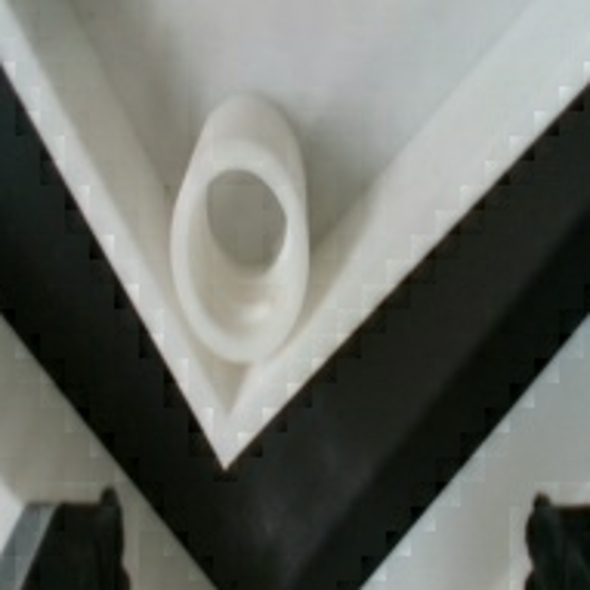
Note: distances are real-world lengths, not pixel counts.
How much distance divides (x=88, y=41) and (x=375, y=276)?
8.0 cm

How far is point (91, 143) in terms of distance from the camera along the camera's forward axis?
0.358ft

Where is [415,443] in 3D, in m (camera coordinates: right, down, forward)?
(0.039, 0.027, 0.160)

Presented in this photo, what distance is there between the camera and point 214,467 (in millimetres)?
161

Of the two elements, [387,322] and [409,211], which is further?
[387,322]

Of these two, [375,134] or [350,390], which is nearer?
[375,134]

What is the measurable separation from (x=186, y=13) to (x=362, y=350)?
0.075 meters

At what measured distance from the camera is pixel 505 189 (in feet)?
0.449

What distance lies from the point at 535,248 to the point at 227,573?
117mm

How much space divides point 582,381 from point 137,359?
13.5 centimetres

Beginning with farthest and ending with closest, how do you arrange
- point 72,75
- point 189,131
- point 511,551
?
point 511,551 → point 189,131 → point 72,75

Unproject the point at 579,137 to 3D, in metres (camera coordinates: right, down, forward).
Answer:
(0.077, -0.024, 0.133)

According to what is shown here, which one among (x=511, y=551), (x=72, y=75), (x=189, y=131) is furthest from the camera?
(x=511, y=551)

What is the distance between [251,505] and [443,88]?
0.096m

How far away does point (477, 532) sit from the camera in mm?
153

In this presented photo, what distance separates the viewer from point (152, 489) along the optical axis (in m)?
0.163

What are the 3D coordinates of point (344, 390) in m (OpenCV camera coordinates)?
(0.016, 0.017, 0.154)

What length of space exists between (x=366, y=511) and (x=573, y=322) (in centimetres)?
7.2

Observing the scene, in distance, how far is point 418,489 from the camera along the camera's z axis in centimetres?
16.5

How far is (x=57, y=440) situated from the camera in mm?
142

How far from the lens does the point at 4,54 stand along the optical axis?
0.100 meters

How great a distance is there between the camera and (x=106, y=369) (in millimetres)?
151

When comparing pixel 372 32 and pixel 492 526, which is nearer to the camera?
pixel 372 32
